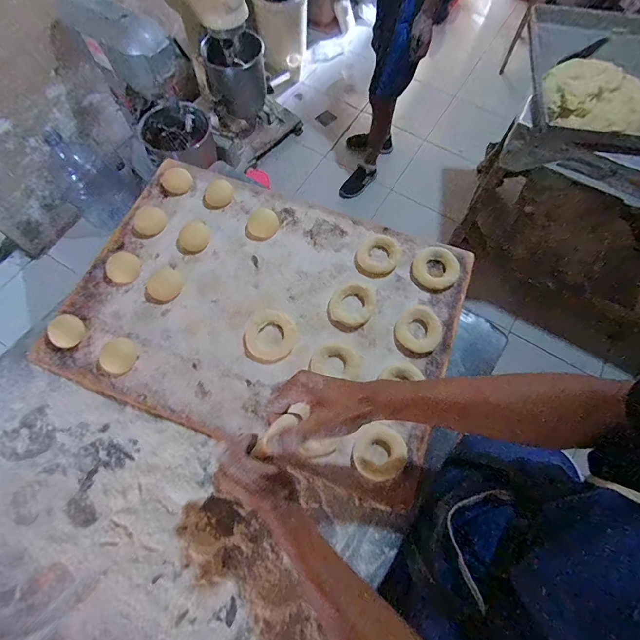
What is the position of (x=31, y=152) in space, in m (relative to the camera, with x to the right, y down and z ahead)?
(-1.165, -0.675, 1.423)

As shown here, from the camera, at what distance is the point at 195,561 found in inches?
17.74

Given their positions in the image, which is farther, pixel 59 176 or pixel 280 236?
pixel 59 176

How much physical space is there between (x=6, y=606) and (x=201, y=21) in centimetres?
179.7

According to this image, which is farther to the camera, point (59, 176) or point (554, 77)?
point (59, 176)

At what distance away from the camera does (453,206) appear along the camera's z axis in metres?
1.717

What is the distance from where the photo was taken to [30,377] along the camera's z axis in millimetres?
526

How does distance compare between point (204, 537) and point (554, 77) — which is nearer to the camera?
point (204, 537)

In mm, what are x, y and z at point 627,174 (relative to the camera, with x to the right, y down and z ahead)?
(856, -407, 982)

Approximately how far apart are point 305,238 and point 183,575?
0.518 meters

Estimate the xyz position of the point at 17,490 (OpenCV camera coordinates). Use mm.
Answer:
(-412, 232, 480)

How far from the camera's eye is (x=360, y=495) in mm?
482

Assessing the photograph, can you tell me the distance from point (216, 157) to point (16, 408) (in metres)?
1.414

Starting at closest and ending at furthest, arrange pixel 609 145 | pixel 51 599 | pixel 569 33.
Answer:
pixel 51 599 → pixel 609 145 → pixel 569 33

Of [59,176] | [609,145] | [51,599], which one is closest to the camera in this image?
[51,599]

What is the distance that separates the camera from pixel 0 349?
1.524m

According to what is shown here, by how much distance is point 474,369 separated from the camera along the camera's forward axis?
542 millimetres

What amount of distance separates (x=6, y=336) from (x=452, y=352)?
187.4 centimetres

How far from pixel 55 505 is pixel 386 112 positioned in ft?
5.842

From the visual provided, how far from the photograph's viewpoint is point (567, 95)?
0.932 metres

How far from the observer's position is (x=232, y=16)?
4.633 feet

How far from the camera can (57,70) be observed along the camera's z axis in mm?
1381

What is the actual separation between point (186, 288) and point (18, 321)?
1508 millimetres
